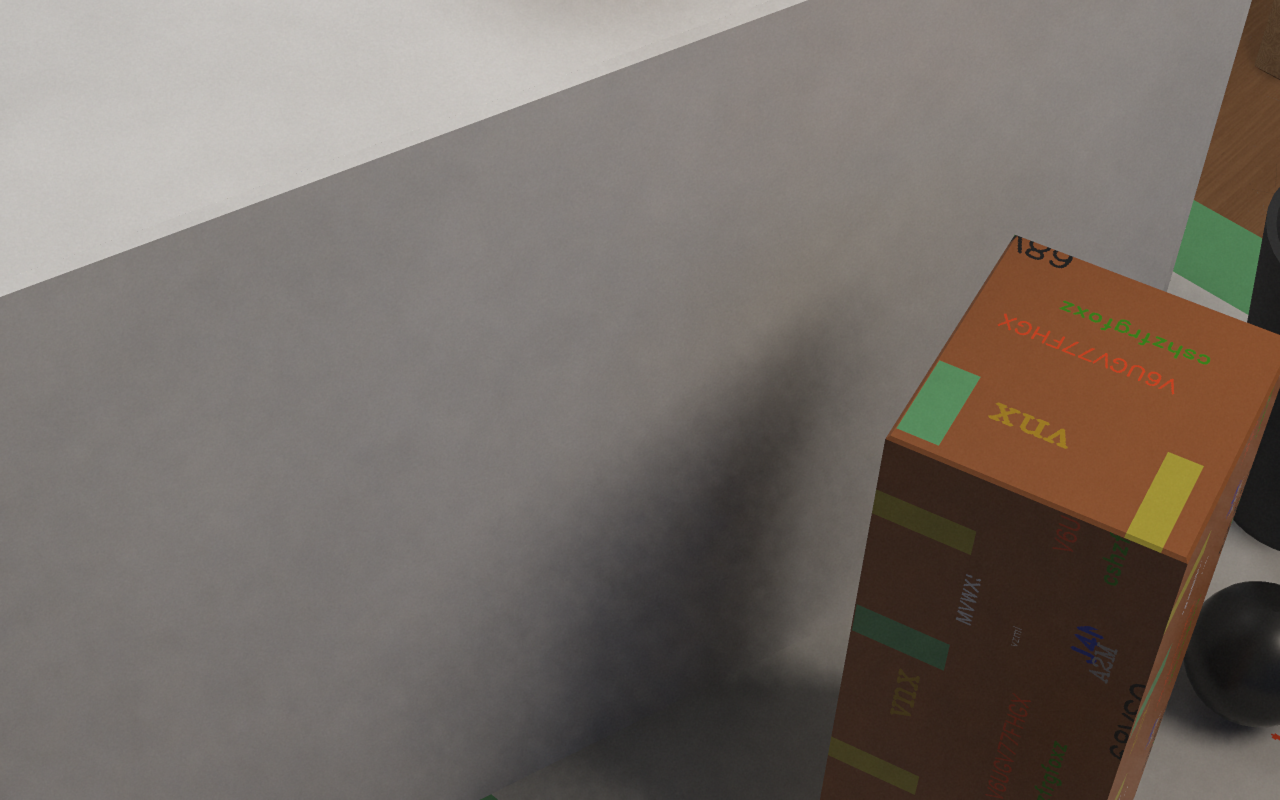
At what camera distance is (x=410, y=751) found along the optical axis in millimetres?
639

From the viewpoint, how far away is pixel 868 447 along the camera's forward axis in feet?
2.189

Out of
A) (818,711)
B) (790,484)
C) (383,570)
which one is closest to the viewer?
(383,570)

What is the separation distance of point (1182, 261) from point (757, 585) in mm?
247

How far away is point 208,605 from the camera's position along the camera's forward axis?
54.8 centimetres

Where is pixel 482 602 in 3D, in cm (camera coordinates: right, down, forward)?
(-4.1, 5.2, 61.1)

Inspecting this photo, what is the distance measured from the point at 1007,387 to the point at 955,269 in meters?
0.103

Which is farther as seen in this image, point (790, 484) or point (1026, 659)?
point (790, 484)

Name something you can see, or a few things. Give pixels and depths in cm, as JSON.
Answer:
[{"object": "ball", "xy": [1238, 654], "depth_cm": 67.9}]

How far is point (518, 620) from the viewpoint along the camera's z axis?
0.626 meters

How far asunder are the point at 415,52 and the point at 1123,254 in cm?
25.3

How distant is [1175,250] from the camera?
0.698m

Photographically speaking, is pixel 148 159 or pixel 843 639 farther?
pixel 843 639

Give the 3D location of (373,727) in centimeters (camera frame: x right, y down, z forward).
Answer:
(-7.0, 8.6, 62.1)

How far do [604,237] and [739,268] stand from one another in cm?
4.9

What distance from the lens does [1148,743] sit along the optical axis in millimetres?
641

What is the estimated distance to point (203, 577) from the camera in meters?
0.541

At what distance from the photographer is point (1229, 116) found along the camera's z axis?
2.022 metres
